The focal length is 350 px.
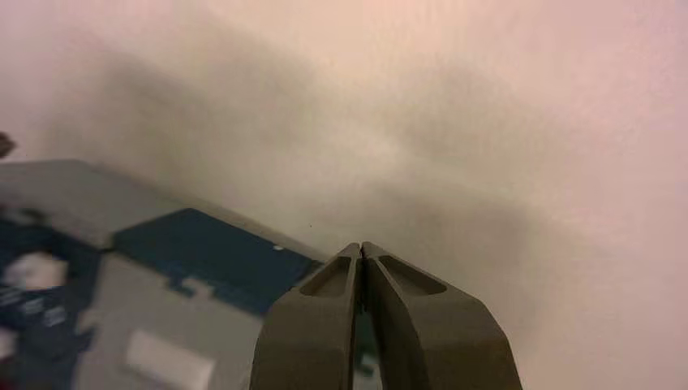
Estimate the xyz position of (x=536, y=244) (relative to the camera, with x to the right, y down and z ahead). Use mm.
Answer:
(123, 30, 217)

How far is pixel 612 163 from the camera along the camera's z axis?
20.5 cm

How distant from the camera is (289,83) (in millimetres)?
231

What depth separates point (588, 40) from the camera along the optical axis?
0.649 feet

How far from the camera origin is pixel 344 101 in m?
0.227

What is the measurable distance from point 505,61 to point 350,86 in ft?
0.314

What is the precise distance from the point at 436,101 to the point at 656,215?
14.8 cm

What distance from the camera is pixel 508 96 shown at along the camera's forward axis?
209 millimetres

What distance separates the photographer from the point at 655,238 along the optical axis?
0.678ft

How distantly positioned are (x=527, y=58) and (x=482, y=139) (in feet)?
0.175

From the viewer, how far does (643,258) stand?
20.9 cm

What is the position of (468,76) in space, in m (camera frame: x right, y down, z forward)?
(0.078, -0.073, 0.211)

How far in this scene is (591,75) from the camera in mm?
200

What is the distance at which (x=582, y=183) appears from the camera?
0.209 meters

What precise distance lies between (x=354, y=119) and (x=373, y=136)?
0.055ft

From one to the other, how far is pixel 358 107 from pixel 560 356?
0.209m

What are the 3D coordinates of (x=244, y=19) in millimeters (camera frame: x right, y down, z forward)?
(-65, -119, 231)

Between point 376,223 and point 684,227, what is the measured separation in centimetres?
18.2
